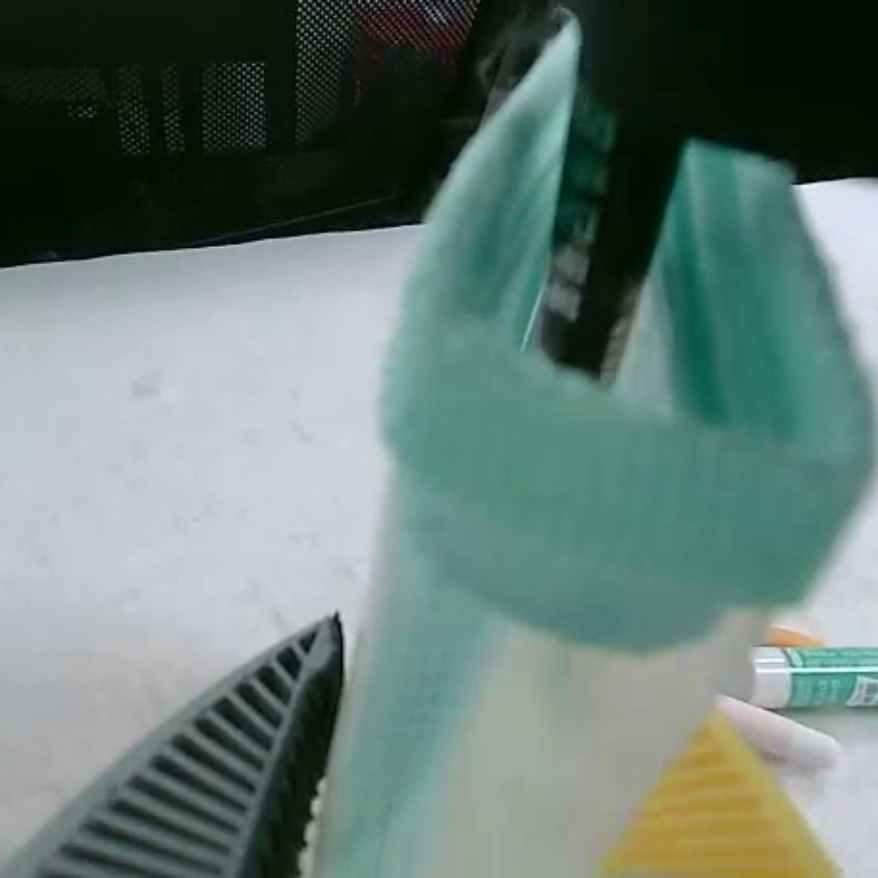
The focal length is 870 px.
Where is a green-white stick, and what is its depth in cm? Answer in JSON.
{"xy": [861, 678], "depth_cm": 29.0}
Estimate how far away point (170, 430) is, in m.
0.39
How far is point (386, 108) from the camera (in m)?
0.67
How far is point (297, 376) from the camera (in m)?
0.42
